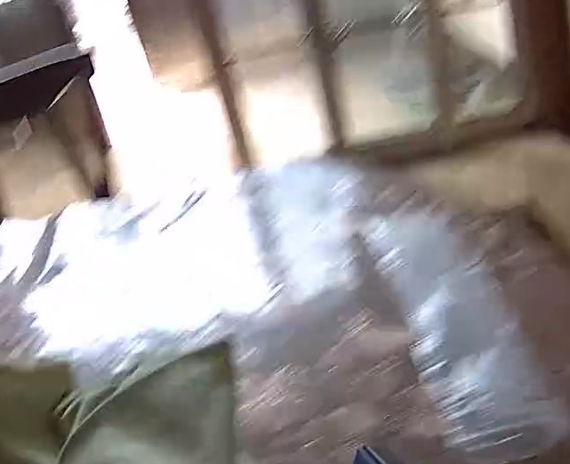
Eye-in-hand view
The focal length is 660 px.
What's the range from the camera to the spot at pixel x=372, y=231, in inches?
Somewhere near 21.9 inches.
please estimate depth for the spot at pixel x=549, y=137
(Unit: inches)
I'd say 98.3 inches.
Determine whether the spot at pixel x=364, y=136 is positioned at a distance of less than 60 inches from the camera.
No.
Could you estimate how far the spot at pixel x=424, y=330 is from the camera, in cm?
43.1 centimetres or so.
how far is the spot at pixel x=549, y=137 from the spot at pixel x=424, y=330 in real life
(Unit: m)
Roughly 2.326 metres in a straight line.
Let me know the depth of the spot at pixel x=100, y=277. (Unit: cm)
57.6 centimetres or so.
